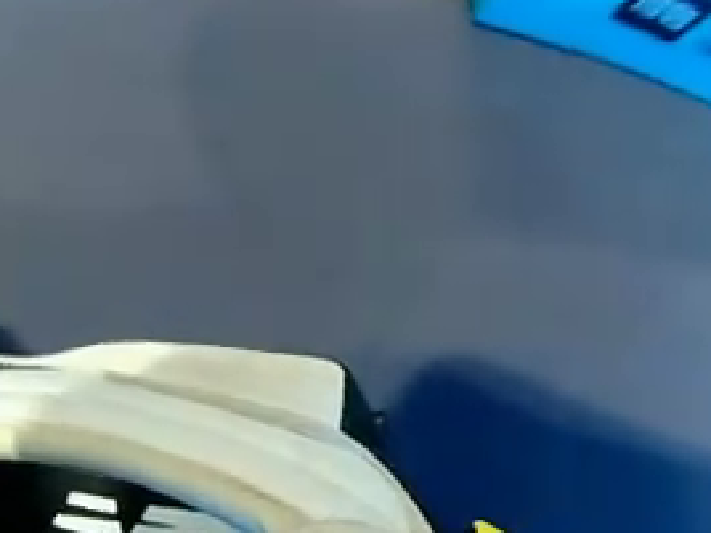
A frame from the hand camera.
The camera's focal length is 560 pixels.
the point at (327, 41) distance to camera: 30 centimeters
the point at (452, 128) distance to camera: 30 centimeters
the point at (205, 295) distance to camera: 25 centimeters
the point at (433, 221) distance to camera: 29 centimeters
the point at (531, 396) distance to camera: 27 centimeters
